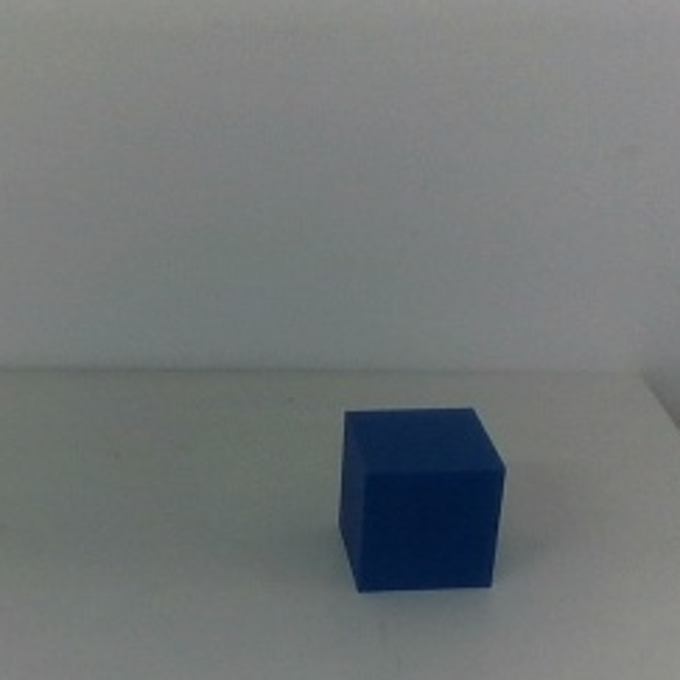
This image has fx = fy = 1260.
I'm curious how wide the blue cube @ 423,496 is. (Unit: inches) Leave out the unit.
2.3
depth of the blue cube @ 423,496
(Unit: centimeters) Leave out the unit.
45.2
